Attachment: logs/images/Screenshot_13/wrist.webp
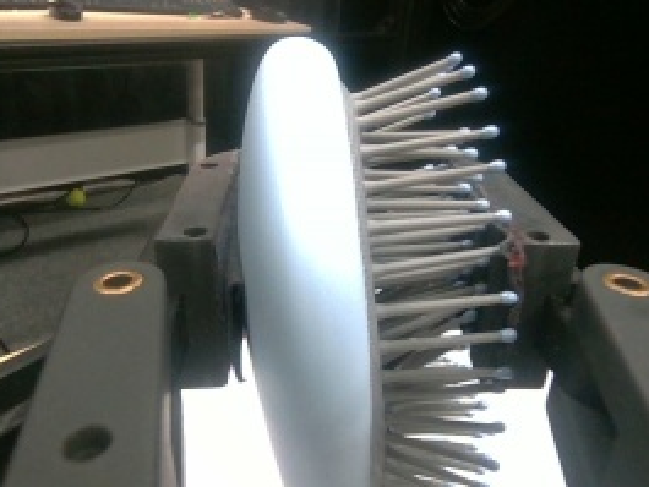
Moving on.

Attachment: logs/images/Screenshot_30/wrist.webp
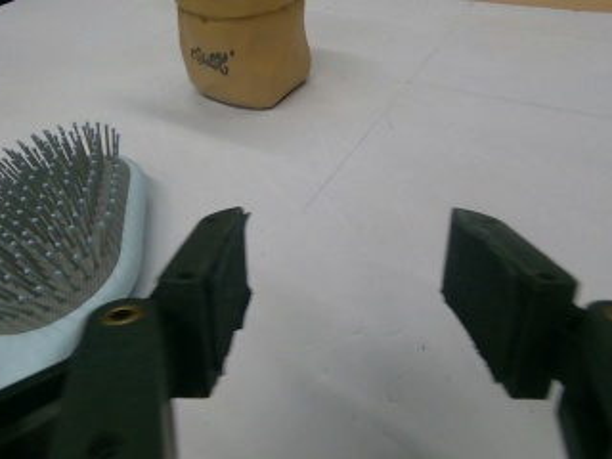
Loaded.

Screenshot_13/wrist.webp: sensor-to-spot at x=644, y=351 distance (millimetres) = 68
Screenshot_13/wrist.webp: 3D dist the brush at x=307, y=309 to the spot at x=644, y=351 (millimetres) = 44
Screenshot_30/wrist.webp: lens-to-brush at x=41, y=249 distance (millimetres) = 158
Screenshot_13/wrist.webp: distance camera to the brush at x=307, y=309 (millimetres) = 76
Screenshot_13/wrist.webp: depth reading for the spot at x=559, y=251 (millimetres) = 87
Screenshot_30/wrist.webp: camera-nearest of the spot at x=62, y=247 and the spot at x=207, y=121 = spot at x=62, y=247
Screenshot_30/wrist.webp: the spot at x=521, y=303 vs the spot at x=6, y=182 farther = spot at x=6, y=182
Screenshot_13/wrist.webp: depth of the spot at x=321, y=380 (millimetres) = 76
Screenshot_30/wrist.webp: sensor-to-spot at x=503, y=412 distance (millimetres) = 133
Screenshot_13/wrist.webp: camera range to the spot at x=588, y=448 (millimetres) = 74
